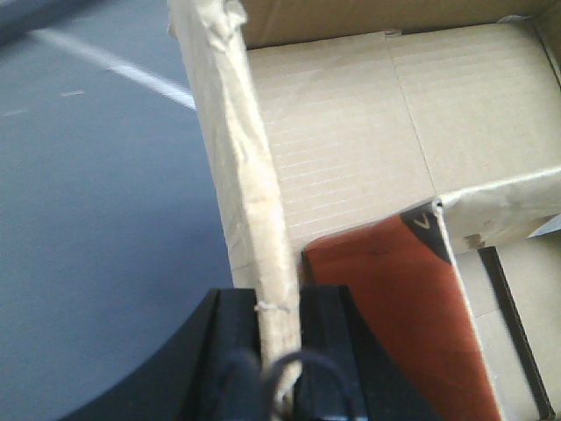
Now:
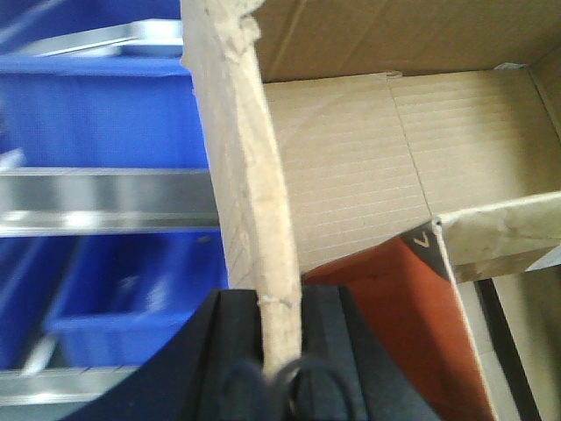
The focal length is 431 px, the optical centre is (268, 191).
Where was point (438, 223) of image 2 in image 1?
[439, 204]
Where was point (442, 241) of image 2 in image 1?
[442, 222]
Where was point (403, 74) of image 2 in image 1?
[403, 33]
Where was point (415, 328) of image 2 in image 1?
[416, 305]
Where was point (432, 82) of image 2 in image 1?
[433, 38]
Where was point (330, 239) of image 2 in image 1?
[330, 209]
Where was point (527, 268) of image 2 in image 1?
[529, 235]
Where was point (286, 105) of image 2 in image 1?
[280, 71]
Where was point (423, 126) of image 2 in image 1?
[424, 87]
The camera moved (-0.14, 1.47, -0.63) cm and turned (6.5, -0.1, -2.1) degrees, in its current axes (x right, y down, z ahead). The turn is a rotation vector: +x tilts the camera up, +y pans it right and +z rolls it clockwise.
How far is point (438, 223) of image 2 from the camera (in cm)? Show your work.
In image 1: (439, 204)
Lens distortion: small
Without the rotation = (439, 204) rotated by (-6.5, 0.1, 2.1) degrees = (440, 260)
Disparity in y = 260 - 223 = 37 px
Pixels from centre = 260 - 191 = 69 px
Depth = (focal length * move down - pixels from centre * move ahead) / disparity = (431 * 1.47 - 69 * (-0.63)) / 37 = (633.57 - (-43.47)) / 37 = 677.04 / 37 = 18.3 cm
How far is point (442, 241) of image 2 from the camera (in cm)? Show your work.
In image 1: (442, 222)
Lens distortion: small
Without the rotation = (442, 222) rotated by (-6.5, 0.1, 2.1) degrees = (443, 278)
Disparity in y = 278 - 241 = 37 px
Pixels from centre = 278 - 191 = 87 px
Depth = (focal length * move down - pixels from centre * move ahead) / disparity = (431 * 1.47 - 87 * (-0.63)) / 37 = (633.57 - (-54.81)) / 37 = 688.38 / 37 = 18.6 cm
